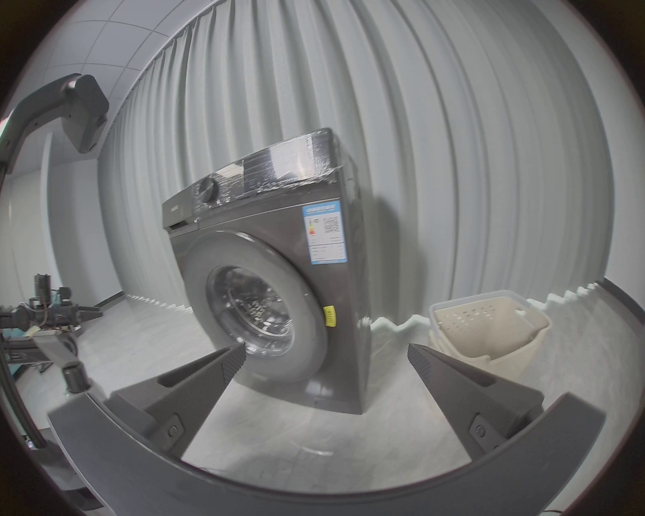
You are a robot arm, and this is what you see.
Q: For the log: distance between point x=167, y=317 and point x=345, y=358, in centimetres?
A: I'd say 191.9 centimetres.
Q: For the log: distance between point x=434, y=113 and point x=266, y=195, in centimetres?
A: I'd say 81.7 centimetres.
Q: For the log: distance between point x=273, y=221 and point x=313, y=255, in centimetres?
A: I'd say 10.2 centimetres.
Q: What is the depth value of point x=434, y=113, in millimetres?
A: Approximately 540 millimetres.
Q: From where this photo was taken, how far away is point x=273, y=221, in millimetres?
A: 327 millimetres from the camera.
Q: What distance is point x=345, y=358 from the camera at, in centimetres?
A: It's roughly 39.7 centimetres from the lens.
